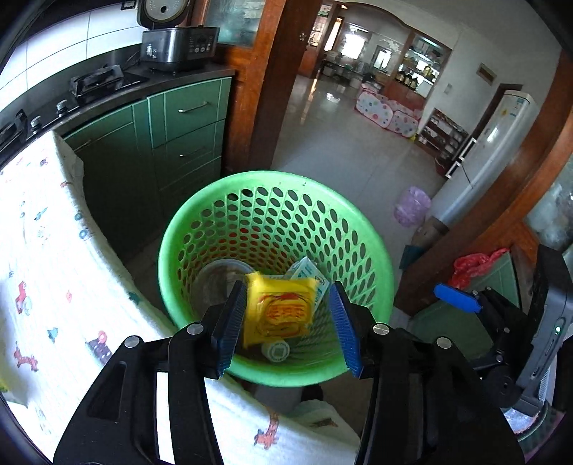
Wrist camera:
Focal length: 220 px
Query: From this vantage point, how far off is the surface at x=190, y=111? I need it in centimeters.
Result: Looks like 69.3 cm.
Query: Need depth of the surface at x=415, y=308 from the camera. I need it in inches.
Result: Estimated at 41.0 in.
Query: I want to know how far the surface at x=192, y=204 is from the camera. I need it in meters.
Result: 0.239 m or so.
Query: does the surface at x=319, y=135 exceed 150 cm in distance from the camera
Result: Yes
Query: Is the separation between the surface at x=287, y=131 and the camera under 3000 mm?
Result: Yes
